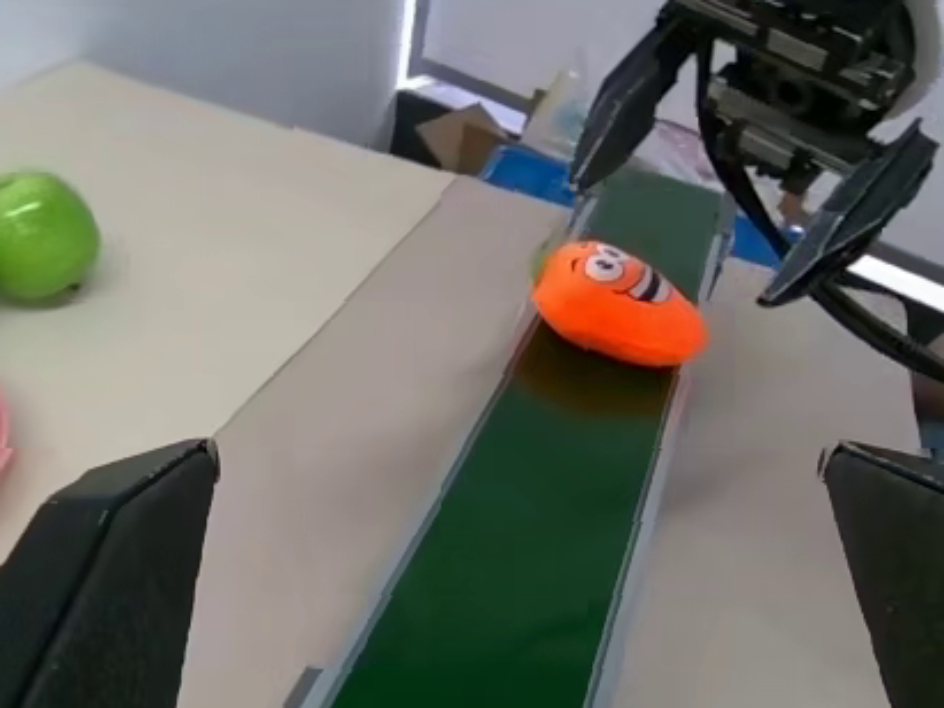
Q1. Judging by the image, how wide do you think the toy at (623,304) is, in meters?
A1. 0.048 meters.

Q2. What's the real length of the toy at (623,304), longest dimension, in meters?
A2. 0.087 meters.

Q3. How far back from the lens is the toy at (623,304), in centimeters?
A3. 42.1 centimeters.

